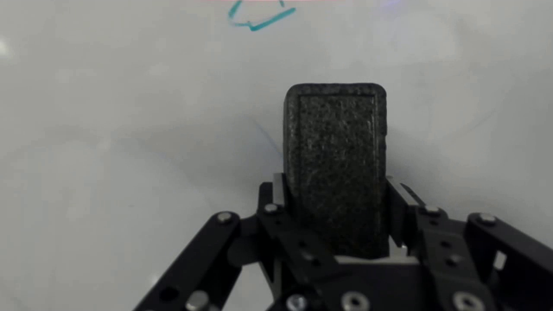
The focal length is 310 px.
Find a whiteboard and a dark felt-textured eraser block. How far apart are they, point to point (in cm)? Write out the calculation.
Whiteboard: at (147, 82), depth: about 21.7 cm
Dark felt-textured eraser block: at (335, 112), depth: about 14.3 cm
Gap in the image plane: about 12.1 cm
Depth gap = 21.7 - 14.3 = 7.4 cm
Straight-line distance = sqrt(gap in the image plane^2 + depth gap^2) = sqrt(12.1^2 + 7.4^2) = 14.2 cm
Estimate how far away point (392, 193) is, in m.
0.147
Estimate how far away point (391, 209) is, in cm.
14.9
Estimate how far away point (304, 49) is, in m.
0.217
